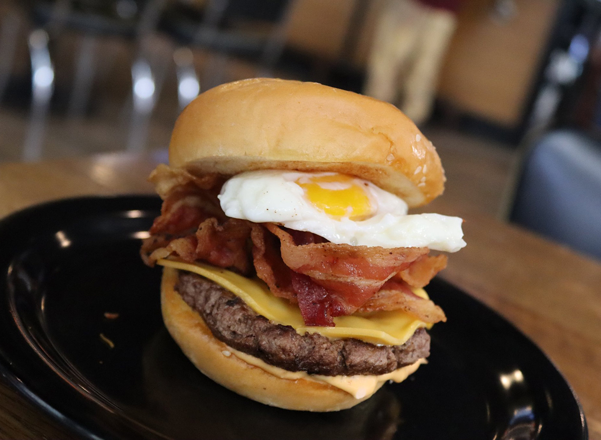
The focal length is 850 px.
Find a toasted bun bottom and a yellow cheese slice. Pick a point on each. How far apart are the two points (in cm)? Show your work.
Toasted bun bottom: pixel (237, 367), depth ≈ 31.6 cm
Yellow cheese slice: pixel (291, 312), depth ≈ 32.5 cm
Offset in the image plane ≈ 2.8 cm
Depth offset = 32.5 - 31.6 = 0.9 cm
Total distance = √(offset in the image plane² + depth offset²) = √(2.8² + 0.9²) = 2.9 cm
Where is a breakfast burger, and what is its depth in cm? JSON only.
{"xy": [300, 242], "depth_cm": 32.7}
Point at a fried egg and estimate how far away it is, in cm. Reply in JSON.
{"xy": [337, 209], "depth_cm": 32.6}
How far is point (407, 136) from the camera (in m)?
0.333
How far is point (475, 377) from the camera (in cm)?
35.6
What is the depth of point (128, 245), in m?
0.397
